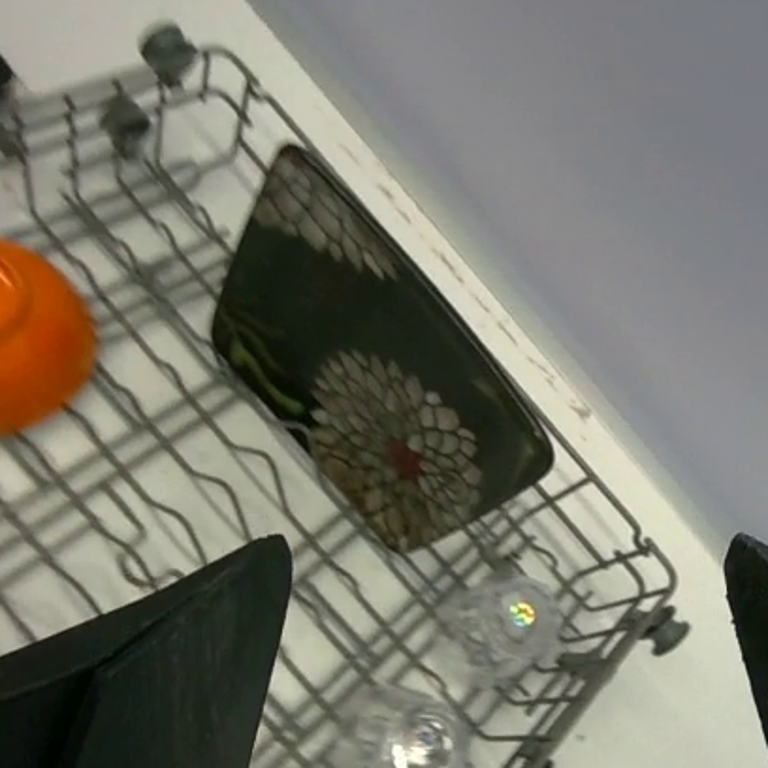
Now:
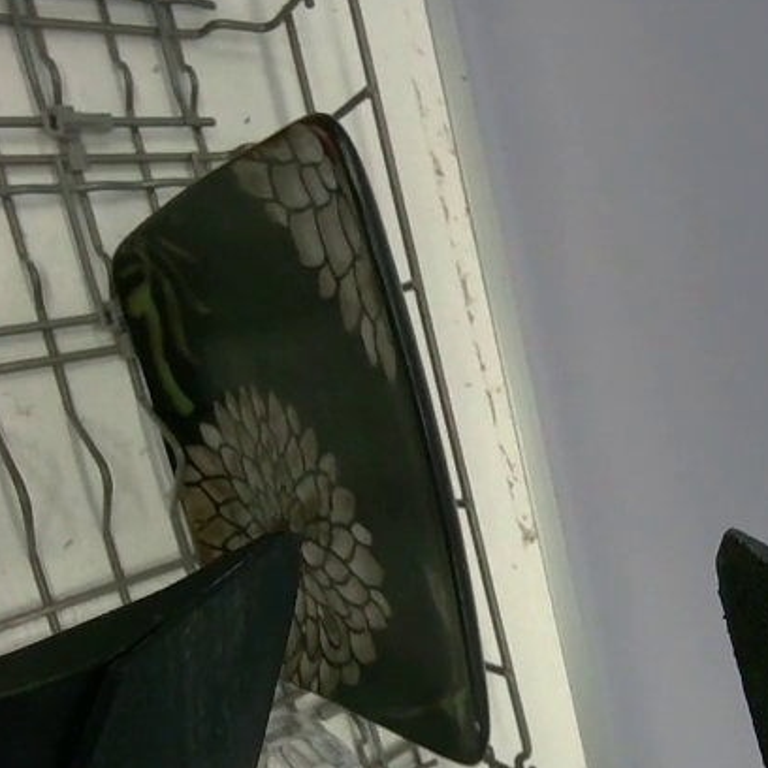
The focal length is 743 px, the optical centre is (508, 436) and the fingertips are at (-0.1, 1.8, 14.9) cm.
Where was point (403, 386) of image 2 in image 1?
[406, 277]
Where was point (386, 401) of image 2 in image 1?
[401, 294]
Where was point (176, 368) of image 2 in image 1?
[279, 385]
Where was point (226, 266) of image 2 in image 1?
[277, 287]
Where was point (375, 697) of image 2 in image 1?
[491, 498]
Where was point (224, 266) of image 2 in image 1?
[276, 288]
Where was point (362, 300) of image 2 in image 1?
[356, 242]
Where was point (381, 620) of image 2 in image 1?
[473, 446]
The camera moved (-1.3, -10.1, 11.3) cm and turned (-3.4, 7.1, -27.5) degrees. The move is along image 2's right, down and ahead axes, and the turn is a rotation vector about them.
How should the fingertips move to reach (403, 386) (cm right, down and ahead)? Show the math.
Same point in image 1: (406, 277)
Lens distortion: small
Without the rotation = (406, 277) rotated by (3.4, -7.1, 27.5) degrees = (411, 176)
Disparity in y = 176 - 386 = -210 px
Pixels from centre = 176 - 436 = -260 px
Depth = (focal length · move down - pixels from centre · move ahead) / disparity = (743 · (-10.1) - (-260) · 11.3) / (-210) = (-7504.3 - (-2938)) / (-210) = -4566.3 / (-210) = 21.7 cm
Right of the camera = (x - centre x) · depth / focal length = (403 - 508) · 21.7 / 743 = -3.1 cm
Down from the camera = (y - centre y) · depth / focal length = (386 - 436) · 21.7 / 743 = -1.5 cm
Offset = (right, down, depth) - fingertips = (-3.1, -1.5, 21.7) - (-0.1, 1.8, 14.9) = (-3.0, -3.3, 6.8) cm
Would closing now pinch that exact spot? no
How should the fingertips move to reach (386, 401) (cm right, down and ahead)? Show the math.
Same point in image 1: (401, 294)
Lens distortion: small
Without the rotation = (401, 294) rotated by (3.4, -7.1, 27.5) degrees = (398, 189)
Disparity in y = 189 - 401 = -212 px
Pixels from centre = 189 - 436 = -247 px
Depth = (focal length · move down - pixels from centre · move ahead) / disparity = (743 · (-10.1) - (-247) · 11.3) / (-212) = (-7504.3 - (-2791.1)) / (-212) = -4713.2 / (-212) = 22.2 cm
Right of the camera = (x - centre x) · depth / focal length = (386 - 508) · 22.2 / 743 = -3.6 cm
Down from the camera = (y - centre y) · depth / focal length = (401 - 436) · 22.2 / 743 = -1.0 cm
Offset = (right, down, depth) - fingertips = (-3.6, -1.0, 22.2) - (-0.1, 1.8, 14.9) = (-3.5, -2.8, 7.3) cm
Would closing now pinch that exact spot? no
